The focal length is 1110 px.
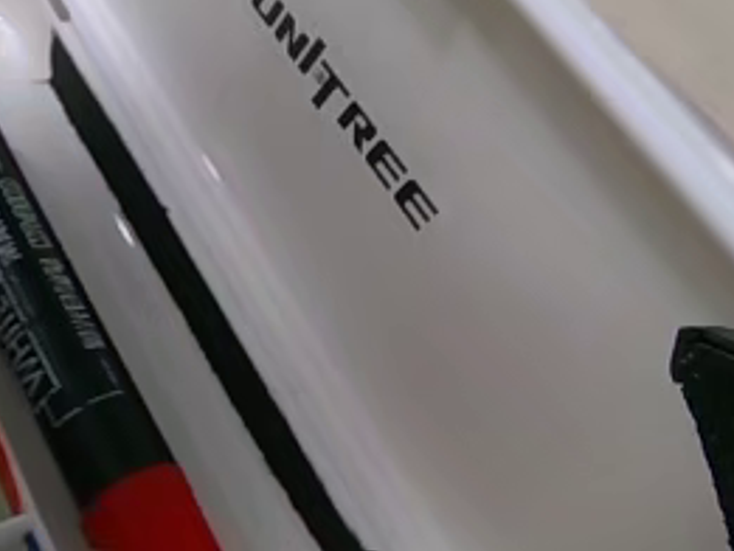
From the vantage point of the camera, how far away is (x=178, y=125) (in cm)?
24.5

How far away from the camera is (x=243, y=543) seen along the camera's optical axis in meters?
0.19

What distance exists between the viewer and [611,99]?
0.476 ft

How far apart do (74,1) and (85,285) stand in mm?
78

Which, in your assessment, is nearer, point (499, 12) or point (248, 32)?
point (499, 12)

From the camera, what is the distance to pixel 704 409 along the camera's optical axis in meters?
0.10

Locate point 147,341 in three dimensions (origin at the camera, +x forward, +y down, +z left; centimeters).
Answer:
(21.6, 1.3, 4.3)

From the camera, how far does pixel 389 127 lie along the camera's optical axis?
188 millimetres

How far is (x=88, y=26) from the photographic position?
0.840 feet

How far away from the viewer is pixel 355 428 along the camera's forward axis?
21.4 cm

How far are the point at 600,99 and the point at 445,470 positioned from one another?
0.08 m

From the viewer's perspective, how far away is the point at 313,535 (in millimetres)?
198

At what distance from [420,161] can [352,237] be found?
0.03 m

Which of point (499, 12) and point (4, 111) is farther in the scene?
point (4, 111)

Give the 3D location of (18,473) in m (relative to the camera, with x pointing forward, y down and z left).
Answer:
(0.182, 0.034, 0.059)

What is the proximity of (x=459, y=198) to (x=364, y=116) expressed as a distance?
0.03 meters

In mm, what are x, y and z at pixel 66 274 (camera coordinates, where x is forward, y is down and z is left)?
(200, 0, 56)

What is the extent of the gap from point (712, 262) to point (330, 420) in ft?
0.31

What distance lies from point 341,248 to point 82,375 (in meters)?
0.06

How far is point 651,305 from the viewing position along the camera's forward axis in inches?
5.90

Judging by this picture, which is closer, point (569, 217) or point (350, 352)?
point (569, 217)
